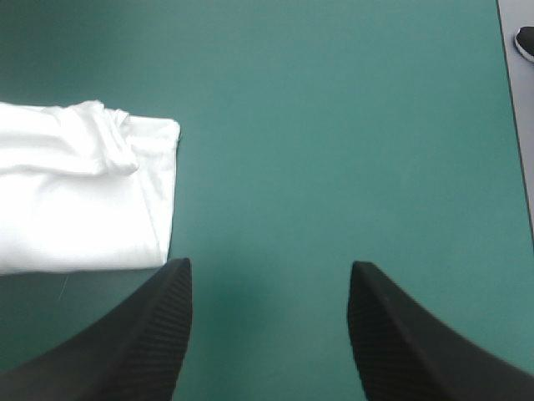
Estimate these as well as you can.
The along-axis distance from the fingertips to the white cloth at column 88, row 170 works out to 20 centimetres.
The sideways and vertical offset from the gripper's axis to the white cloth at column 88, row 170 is 14 centimetres to the left and 3 centimetres down.
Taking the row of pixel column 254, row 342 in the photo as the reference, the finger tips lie above it.
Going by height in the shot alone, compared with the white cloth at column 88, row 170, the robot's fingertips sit lower.
